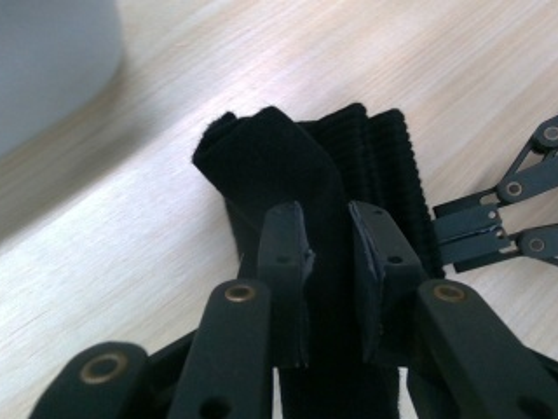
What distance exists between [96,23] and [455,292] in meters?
0.124

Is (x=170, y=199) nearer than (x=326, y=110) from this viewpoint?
Yes

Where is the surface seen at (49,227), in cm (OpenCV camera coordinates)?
(-8.5, 0.7, 14.0)

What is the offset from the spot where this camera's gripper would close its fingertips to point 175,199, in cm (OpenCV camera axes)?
(-5.4, -1.0, 3.9)

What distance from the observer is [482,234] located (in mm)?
138

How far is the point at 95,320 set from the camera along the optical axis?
0.139m

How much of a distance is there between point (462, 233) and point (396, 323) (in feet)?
0.255

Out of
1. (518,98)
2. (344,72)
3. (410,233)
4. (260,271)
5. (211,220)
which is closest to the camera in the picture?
(260,271)

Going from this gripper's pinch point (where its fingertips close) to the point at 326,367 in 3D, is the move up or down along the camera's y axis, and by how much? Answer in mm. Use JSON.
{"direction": "down", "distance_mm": 31}

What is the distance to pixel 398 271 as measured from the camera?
74 mm

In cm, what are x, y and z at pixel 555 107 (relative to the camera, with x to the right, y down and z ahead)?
(15.2, -5.6, 20.3)

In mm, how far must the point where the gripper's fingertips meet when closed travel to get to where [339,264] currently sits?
19

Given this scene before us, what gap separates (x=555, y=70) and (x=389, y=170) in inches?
5.83

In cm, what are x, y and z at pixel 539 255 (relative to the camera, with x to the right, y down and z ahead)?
(9.4, 1.7, 13.3)

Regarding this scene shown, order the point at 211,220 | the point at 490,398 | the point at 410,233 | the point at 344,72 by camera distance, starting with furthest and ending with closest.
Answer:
the point at 344,72
the point at 211,220
the point at 410,233
the point at 490,398

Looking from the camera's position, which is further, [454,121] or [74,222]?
[454,121]

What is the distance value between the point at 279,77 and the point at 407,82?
0.065 metres

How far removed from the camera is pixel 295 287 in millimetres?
74

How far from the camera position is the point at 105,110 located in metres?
0.150

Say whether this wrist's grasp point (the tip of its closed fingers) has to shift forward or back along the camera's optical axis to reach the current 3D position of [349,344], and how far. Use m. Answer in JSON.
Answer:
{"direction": "back", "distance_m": 0.021}

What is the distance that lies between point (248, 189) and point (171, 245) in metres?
0.063

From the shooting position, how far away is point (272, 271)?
0.244 feet

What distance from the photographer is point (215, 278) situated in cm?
15.0

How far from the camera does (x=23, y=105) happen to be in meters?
0.121

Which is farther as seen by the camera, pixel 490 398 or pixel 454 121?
pixel 454 121

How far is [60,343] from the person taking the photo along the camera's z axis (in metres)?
0.135

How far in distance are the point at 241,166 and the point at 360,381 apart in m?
0.059
